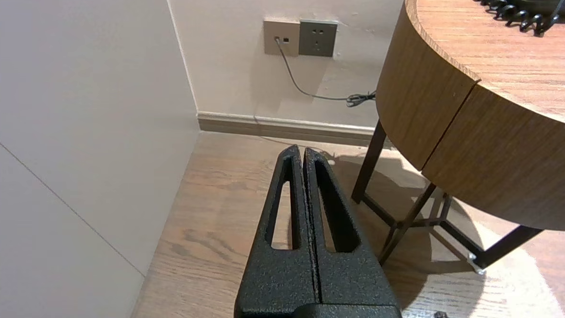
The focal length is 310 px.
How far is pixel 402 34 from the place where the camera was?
0.399m

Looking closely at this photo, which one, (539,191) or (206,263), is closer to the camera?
(539,191)

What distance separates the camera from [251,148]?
991 mm

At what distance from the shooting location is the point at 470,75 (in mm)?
314

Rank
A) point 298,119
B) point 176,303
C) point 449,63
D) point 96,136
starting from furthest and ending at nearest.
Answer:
1. point 298,119
2. point 176,303
3. point 96,136
4. point 449,63

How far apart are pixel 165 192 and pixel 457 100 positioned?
27.51 inches

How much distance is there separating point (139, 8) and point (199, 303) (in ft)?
2.075

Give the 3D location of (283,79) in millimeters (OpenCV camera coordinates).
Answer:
(4, -214, 853)

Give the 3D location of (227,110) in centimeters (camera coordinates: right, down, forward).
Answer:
(-16.9, -14.9, 97.2)

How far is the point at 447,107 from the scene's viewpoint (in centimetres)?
34.7

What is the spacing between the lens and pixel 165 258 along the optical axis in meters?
0.761

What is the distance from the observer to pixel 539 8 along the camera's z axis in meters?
0.373

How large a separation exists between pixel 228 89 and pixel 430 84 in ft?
2.114

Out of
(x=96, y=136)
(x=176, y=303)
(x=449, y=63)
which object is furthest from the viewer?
(x=176, y=303)

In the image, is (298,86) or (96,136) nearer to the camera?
(96,136)

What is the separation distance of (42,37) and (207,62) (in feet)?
1.516

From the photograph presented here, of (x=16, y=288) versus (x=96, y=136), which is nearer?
(x=16, y=288)

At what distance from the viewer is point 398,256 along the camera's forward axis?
780mm

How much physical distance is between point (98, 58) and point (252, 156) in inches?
21.00

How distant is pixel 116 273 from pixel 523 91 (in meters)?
0.708

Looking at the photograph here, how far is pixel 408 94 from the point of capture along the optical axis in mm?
397

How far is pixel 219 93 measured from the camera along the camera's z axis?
0.919 meters

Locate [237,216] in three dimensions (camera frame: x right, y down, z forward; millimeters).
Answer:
(-119, 155, 838)
